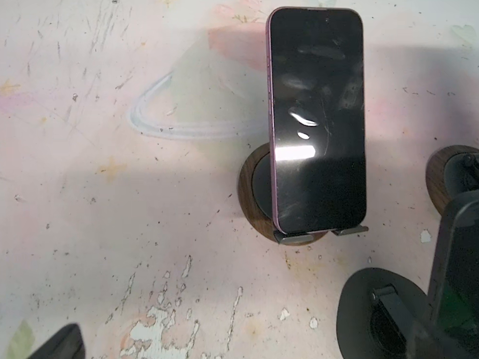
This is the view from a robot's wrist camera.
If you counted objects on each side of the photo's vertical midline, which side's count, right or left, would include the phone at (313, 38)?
right

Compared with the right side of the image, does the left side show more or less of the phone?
less

